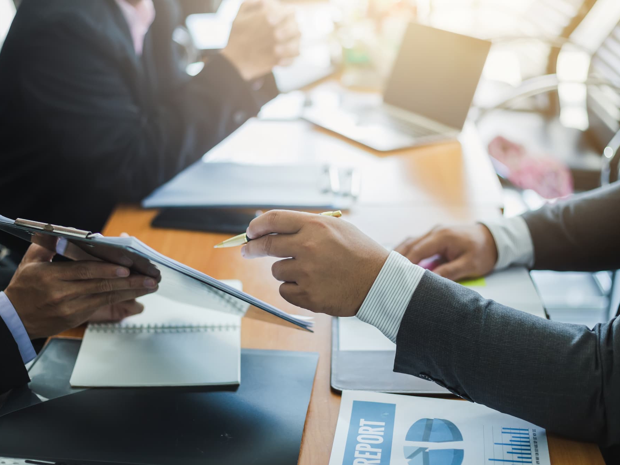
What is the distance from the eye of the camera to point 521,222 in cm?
108

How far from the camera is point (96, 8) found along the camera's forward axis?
4.12ft

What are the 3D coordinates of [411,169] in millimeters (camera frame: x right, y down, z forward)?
(257, -159, 1450)

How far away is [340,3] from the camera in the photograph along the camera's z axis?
2.01m

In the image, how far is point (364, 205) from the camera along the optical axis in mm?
1285

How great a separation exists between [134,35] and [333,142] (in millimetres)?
594

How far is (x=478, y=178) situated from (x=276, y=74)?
2.74 feet

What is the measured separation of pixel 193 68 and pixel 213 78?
0.72 meters

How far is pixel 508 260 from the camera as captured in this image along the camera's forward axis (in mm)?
1030

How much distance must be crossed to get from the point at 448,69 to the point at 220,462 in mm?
1259

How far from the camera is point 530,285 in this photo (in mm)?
988

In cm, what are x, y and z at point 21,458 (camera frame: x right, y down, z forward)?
(-36, 28, 69)

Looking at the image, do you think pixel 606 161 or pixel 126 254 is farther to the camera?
pixel 606 161

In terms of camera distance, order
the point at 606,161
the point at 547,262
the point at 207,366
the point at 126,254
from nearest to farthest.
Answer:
1. the point at 126,254
2. the point at 207,366
3. the point at 547,262
4. the point at 606,161

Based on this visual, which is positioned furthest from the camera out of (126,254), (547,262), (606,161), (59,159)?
(606,161)

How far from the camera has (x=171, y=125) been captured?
4.53ft

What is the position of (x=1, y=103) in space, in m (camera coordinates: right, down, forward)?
(-0.69, -0.29, 1.25)

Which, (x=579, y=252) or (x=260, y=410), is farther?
(x=579, y=252)

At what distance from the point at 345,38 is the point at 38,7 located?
1035 mm

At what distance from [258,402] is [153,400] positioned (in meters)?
0.15

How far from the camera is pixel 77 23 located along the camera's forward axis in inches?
47.3

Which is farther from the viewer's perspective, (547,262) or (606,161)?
(606,161)

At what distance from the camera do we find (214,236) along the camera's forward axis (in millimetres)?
1161
